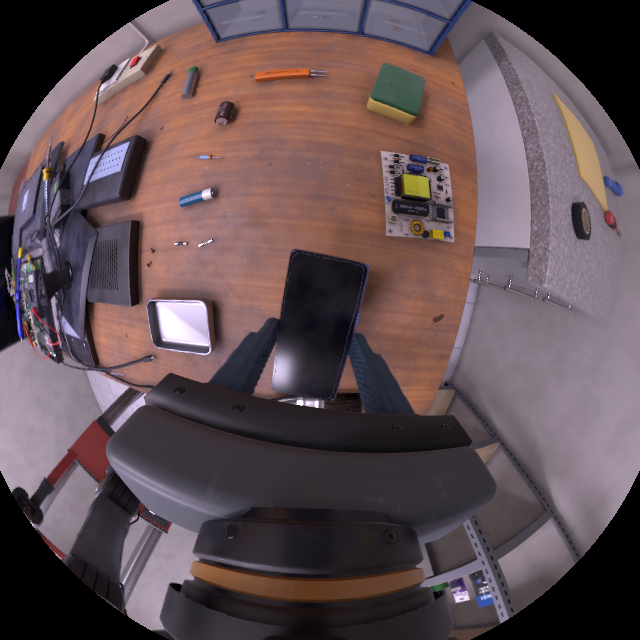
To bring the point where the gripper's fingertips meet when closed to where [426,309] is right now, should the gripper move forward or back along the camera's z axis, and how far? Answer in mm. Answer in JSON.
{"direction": "forward", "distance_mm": 52}

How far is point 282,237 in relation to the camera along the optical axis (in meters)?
0.232

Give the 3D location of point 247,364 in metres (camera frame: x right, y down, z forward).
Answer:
(-0.041, 0.025, 0.114)

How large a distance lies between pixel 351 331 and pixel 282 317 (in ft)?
0.213

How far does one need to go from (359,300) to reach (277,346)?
0.290 feet

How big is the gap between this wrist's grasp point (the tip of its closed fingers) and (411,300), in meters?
0.138

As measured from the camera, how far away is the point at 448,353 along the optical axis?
0.918 feet

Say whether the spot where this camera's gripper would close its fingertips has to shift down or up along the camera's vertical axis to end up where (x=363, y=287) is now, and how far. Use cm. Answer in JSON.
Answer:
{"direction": "up", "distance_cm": 4.5}

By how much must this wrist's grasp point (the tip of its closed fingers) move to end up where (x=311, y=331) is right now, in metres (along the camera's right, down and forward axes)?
(-0.003, -0.006, -0.011)

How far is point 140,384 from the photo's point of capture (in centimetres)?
29.4

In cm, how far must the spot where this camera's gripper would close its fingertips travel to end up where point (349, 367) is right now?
9.9

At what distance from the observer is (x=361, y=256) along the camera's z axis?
0.787ft

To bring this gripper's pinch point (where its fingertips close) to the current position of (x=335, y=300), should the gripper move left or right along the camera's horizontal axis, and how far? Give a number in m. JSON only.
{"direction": "right", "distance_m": 0.019}

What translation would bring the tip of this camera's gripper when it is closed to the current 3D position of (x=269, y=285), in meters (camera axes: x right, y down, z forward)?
(-0.055, -0.058, 0.041)

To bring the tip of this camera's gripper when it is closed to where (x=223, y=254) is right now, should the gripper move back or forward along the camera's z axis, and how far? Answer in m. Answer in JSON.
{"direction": "forward", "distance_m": 0.028}

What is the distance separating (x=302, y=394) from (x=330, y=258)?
141 mm

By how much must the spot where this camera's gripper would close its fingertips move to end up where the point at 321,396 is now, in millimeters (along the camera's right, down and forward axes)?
(7, 66, 11)

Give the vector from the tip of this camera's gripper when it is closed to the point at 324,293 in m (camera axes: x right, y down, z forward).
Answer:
(0.009, -0.040, -0.021)

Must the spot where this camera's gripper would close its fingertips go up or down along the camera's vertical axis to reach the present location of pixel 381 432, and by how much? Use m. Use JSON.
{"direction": "down", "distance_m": 0.024}

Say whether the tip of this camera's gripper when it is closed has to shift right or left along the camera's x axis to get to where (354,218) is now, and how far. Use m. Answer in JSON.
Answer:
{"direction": "right", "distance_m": 0.045}
